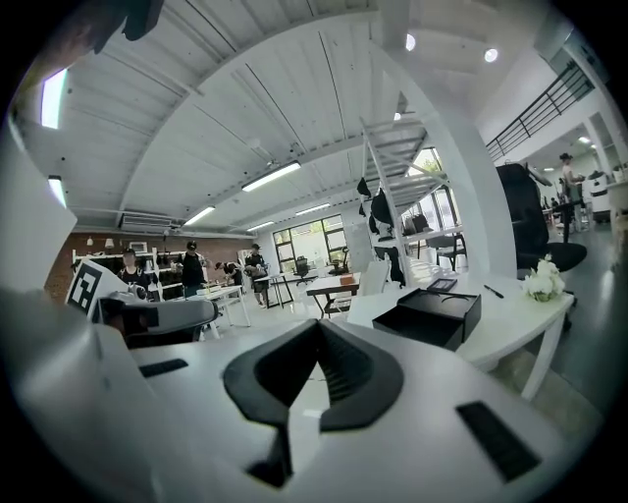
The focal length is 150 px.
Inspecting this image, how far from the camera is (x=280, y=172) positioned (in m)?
2.262

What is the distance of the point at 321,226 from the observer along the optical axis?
4562 mm

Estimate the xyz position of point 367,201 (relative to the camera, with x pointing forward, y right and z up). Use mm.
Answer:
(2647, 908, 886)

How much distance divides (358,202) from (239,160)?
3.556 metres

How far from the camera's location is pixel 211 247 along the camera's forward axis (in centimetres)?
424.8

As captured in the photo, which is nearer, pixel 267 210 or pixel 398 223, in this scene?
pixel 398 223

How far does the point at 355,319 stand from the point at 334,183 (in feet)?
13.053

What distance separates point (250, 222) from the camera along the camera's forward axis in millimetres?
4523

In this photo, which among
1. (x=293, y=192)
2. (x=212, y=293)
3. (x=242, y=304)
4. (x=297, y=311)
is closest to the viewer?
(x=212, y=293)

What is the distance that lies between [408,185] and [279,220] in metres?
4.208

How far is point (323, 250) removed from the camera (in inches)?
179.71

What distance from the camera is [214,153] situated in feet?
5.875

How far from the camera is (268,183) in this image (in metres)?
3.176

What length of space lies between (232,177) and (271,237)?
236.3cm

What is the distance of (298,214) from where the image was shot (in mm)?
4559

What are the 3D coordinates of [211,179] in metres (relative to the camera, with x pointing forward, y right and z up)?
(2.351, -2.100, 1.355)

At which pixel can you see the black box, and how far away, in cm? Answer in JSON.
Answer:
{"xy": [433, 313], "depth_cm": 33.5}

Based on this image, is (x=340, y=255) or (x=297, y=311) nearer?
(x=297, y=311)

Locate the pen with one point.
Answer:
(494, 291)
